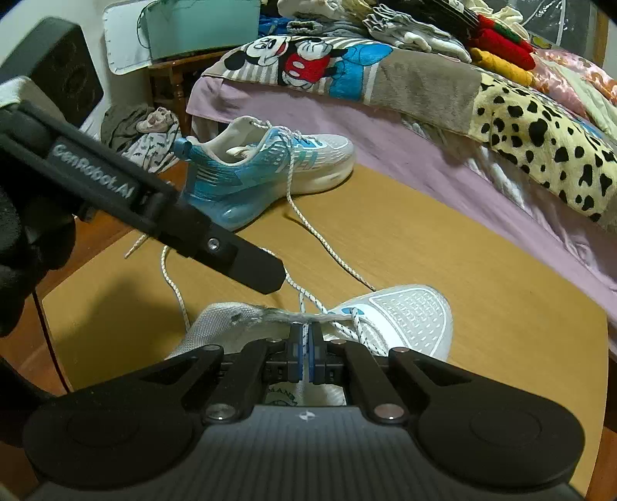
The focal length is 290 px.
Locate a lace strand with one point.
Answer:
[305, 340]

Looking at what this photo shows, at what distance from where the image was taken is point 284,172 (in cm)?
33.4

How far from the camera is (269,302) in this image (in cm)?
27.3

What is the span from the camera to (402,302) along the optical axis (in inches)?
7.98

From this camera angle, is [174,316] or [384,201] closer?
[174,316]

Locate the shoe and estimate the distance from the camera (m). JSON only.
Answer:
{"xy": [405, 312], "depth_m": 0.196}

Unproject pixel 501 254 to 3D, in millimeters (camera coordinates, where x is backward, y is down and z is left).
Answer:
(-334, -10, -276)

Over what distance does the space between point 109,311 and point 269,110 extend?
514 millimetres

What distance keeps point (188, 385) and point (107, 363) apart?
22.7 centimetres

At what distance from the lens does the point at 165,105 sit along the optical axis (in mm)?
1108

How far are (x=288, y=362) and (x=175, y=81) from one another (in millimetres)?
1267

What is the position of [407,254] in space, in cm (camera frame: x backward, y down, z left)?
(-32.3, -0.8, -12.2)

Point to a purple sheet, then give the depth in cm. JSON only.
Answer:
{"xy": [424, 154], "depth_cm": 43.8}

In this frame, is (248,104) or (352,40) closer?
(352,40)

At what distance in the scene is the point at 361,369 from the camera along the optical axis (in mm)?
77

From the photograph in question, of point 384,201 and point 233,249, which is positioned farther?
point 384,201

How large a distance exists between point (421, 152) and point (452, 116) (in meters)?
0.09

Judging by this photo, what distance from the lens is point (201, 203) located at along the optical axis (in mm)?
303

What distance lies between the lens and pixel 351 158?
16.29 inches

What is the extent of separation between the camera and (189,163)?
0.935 feet
